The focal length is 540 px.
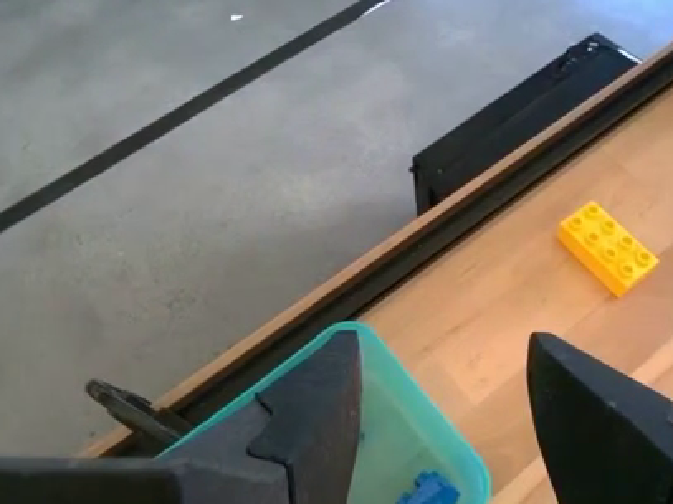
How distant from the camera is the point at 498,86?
1.562 meters

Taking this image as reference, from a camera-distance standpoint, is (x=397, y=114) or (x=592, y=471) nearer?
(x=592, y=471)

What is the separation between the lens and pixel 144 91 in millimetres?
1760

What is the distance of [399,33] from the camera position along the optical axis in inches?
68.66

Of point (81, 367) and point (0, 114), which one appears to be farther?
point (0, 114)

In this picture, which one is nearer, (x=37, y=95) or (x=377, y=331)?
(x=377, y=331)

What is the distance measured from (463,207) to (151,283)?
3.712 feet

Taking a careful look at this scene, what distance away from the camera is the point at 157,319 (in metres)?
1.325

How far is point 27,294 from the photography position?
4.679 ft

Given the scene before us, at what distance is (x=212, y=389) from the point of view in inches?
14.36

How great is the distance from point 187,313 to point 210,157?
1.585 ft

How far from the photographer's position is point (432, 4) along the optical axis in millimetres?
1806

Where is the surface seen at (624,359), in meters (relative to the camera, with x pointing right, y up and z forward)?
(0.190, -0.071, 0.333)

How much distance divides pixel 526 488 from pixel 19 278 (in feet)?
4.838

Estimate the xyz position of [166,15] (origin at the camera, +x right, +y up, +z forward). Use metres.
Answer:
(-0.583, 0.820, 1.954)

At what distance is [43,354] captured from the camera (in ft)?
4.360

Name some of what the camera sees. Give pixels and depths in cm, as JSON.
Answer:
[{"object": "blue block", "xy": [425, 501], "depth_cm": 26.3}]

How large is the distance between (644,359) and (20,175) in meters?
1.743
